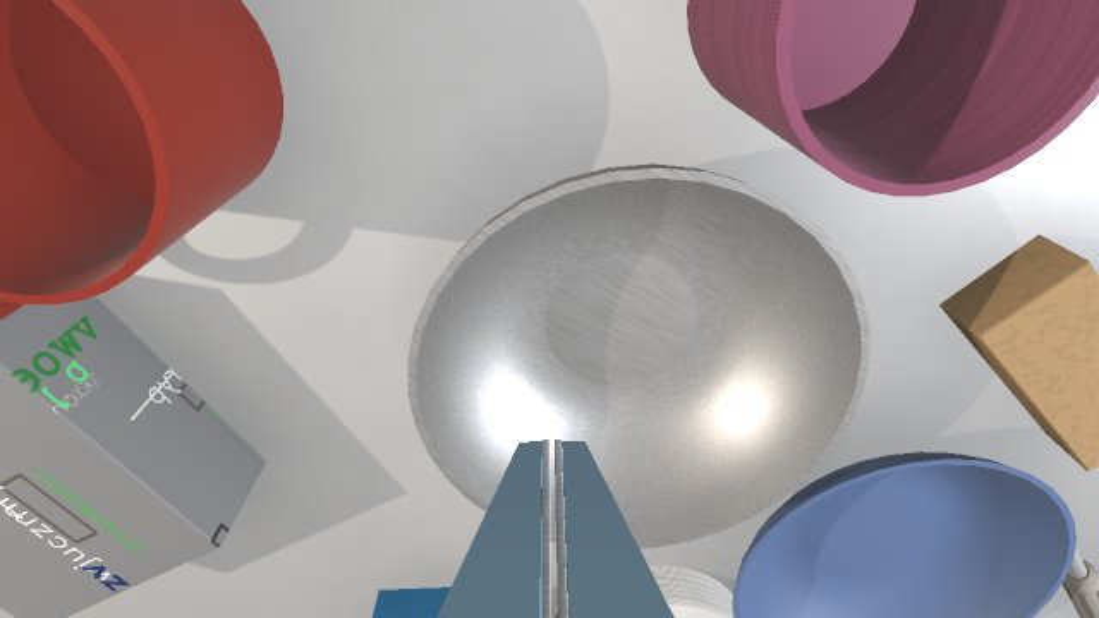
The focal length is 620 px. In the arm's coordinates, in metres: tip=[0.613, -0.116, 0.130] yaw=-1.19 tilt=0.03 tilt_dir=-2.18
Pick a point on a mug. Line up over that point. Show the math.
Mug: pixel (100, 143)
Spot straight below the gripper: (543, 201)
Error right in the picture ≈ -0.156 m
Error up in the picture ≈ 0.015 m
Picture right, in the arm's axes = (cos(yaw), sin(yaw)) = (cos(-1.19), sin(-1.19)) = (0.372, -0.928)
Picture up, in the arm's axes = (-sin(yaw), cos(yaw)) = (0.928, 0.372)
Move = error right * picture right + error up * picture up = -0.156 * (0.372, -0.928) + 0.015 * (0.928, 0.372) = (-0.044, 0.150) m
New position = tip + move = (0.613, -0.116) + (-0.044, 0.150) = (0.569, 0.034) m
Distance to move = sqrt((-0.044)^2 + 0.150^2) = 0.156 m
Lined up before the move (within 0.02 m)? 0.156 >= 0.02, so no
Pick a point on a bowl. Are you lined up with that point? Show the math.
Bowl: pixel (644, 345)
Spot straight below the gripper: (543, 201)
Error right in the picture ≈ 0.043 m
Error up in the picture ≈ -0.076 m
Picture right, in the arm's axes = (cos(yaw), sin(yaw)) = (cos(-1.19), sin(-1.19)) = (0.372, -0.928)
Picture up, in the arm's axes = (-sin(yaw), cos(yaw)) = (0.928, 0.372)
Move = error right * picture right + error up * picture up = 0.043 * (0.372, -0.928) + (-0.076) * (0.928, 0.372) = (-0.055, -0.068) m
New position = tip + move = (0.613, -0.116) + (-0.055, -0.068) = (0.558, -0.184) m
Distance to move = sqrt((-0.055)^2 + (-0.068)^2) = 0.087 m
Lined up (within 0.02 m)? 0.087 >= 0.02, so no
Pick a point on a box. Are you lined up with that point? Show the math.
Box: pixel (103, 462)
Spot straight below the gripper: (543, 201)
Error right in the picture ≈ -0.163 m
Error up in the picture ≈ -0.091 m
Picture right, in the arm's axes = (cos(yaw), sin(yaw)) = (cos(-1.19), sin(-1.19)) = (0.372, -0.928)
Picture up, in the arm's axes = (-sin(yaw), cos(yaw)) = (0.928, 0.372)
Move = error right * picture right + error up * picture up = -0.163 * (0.372, -0.928) + (-0.091) * (0.928, 0.372) = (-0.145, 0.117) m
New position = tip + move = (0.613, -0.116) + (-0.145, 0.117) = (0.468, 0.001) m
Distance to move = sqrt((-0.145)^2 + 0.117^2) = 0.186 m
Lined up (within 0.02 m)? 0.186 >= 0.02, so no
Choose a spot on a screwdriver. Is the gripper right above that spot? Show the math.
Screwdriver: pixel (1082, 587)
Spot straight below the gripper: (543, 201)
Error right in the picture ≈ 0.283 m
Error up in the picture ≈ -0.227 m
Picture right, in the arm's axes = (cos(yaw), sin(yaw)) = (cos(-1.19), sin(-1.19)) = (0.372, -0.928)
Picture up, in the arm's axes = (-sin(yaw), cos(yaw)) = (0.928, 0.372)
Move = error right * picture right + error up * picture up = 0.283 * (0.372, -0.928) + (-0.227) * (0.928, 0.372) = (-0.105, -0.347) m
New position = tip + move = (0.613, -0.116) + (-0.105, -0.347) = (0.508, -0.463) m
Distance to move = sqrt((-0.105)^2 + (-0.347)^2) = 0.363 m
Lined up (within 0.02 m)? 0.363 >= 0.02, so no
